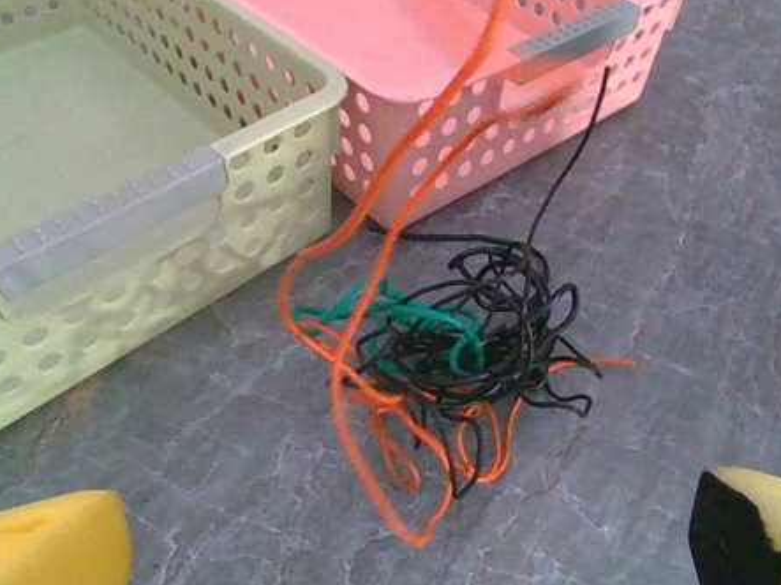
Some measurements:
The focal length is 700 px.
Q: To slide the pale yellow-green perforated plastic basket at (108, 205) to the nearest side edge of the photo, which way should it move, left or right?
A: Left
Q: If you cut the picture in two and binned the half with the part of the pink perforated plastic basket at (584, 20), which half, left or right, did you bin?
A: Right
